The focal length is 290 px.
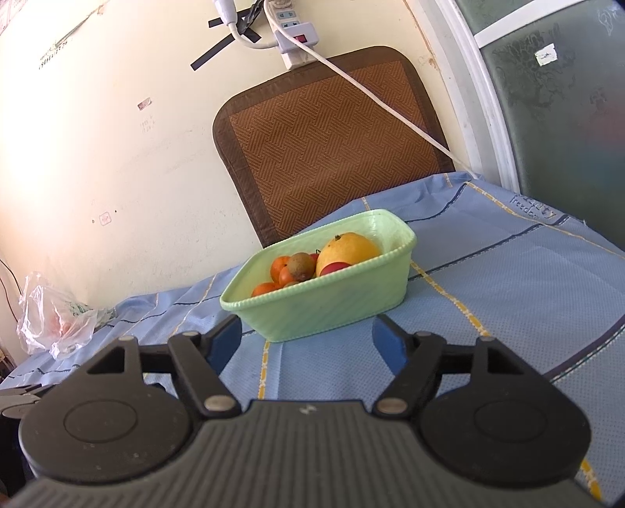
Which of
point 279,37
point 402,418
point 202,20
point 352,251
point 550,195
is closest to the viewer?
point 402,418

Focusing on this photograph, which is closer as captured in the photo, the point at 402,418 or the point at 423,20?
the point at 402,418

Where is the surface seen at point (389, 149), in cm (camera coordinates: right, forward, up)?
(14.4, 47.1, 17.7)

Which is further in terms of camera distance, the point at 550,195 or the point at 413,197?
the point at 413,197

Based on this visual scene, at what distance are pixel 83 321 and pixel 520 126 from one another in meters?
0.794

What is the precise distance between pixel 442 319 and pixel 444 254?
110mm

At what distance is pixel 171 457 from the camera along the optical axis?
3.9cm

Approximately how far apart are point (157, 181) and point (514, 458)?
1.979ft

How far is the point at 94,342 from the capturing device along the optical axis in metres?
0.404

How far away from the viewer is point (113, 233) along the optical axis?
0.538 meters

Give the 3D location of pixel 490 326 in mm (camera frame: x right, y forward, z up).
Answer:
(119, 157, -49)

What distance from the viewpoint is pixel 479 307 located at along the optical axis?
0.587 feet

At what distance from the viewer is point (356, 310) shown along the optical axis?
22.3cm

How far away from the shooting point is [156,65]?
43.4cm

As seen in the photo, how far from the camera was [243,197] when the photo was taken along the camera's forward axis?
0.499m

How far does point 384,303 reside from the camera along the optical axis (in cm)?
22.3

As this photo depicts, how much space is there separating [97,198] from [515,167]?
812mm

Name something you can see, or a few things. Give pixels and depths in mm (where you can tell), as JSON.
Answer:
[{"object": "brown kiwi", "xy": [301, 266], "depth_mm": 266}, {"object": "pale green bowl", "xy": [324, 309], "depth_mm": 220}, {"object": "red fruit", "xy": [336, 268]}, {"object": "large yellow fruit", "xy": [352, 248], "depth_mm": 243}]
